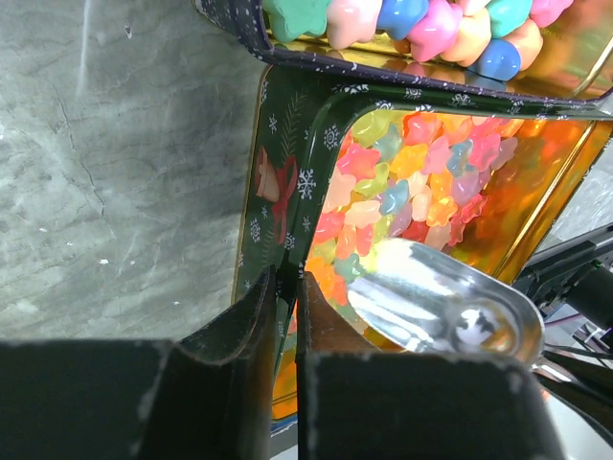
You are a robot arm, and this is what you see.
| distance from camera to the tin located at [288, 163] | 12.3 centimeters |
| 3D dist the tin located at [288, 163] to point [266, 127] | 2.3 centimeters |
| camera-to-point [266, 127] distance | 13.8 centimeters |
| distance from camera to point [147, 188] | 14.4 centimeters |
